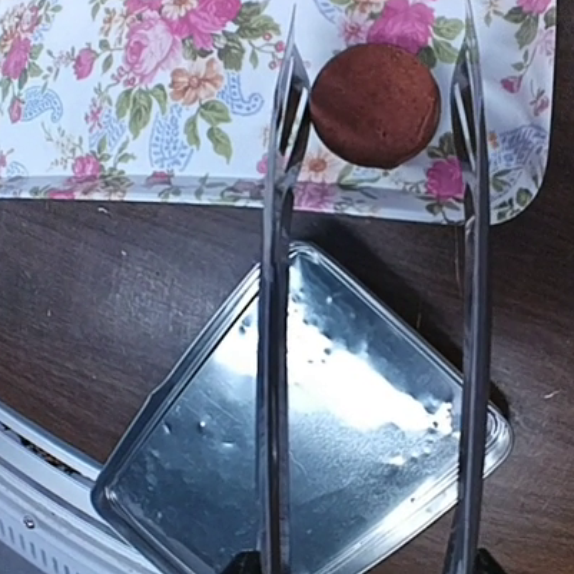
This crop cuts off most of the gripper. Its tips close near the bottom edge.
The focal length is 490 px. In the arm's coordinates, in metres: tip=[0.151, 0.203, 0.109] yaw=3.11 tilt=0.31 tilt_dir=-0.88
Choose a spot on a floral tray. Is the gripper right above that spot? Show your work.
Floral tray: at (110, 86)
Spot straight below the gripper: (414, 409)
Gap right in the image ≈ -0.131 m
Gap up in the image ≈ 0.140 m
Image right, in the arm's axes = (cos(yaw), sin(yaw)) = (cos(3.11), sin(3.11)) = (-1.000, 0.032)
Image up, in the arm's axes = (-sin(yaw), cos(yaw)) = (-0.032, -1.000)
Move = gap right × image right + gap up × image up = -0.131 × (-1.000, 0.032) + 0.140 × (-0.032, -1.000) = (0.127, -0.144) m
Target = tip + move = (0.151, 0.203) + (0.127, -0.144) = (0.278, 0.059) m
Length of the move = √(0.127² + (-0.144)²) = 0.192 m
Lined up (within 0.02 m)? 0.192 ≥ 0.02, so no
